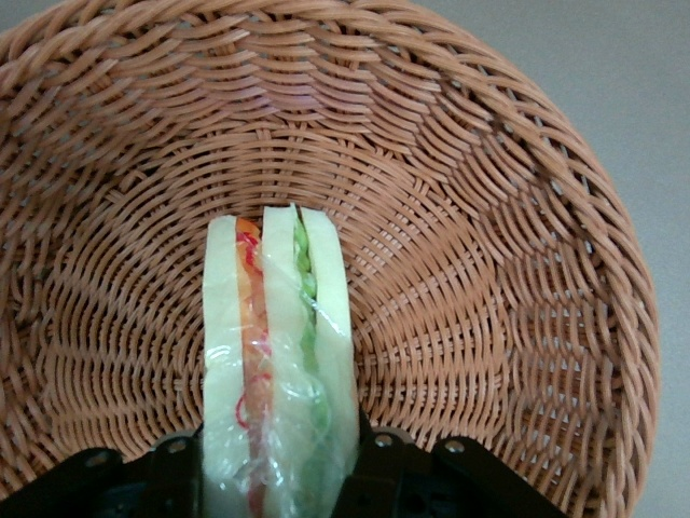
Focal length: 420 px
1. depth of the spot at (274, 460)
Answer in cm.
The camera is 11.4 cm from the spot at (274, 460).
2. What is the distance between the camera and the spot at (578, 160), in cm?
Maybe 13.8 cm.
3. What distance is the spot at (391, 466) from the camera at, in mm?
That's 102 mm.
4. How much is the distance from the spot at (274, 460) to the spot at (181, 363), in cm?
Around 9.5 cm.
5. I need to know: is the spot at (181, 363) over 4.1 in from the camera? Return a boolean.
true
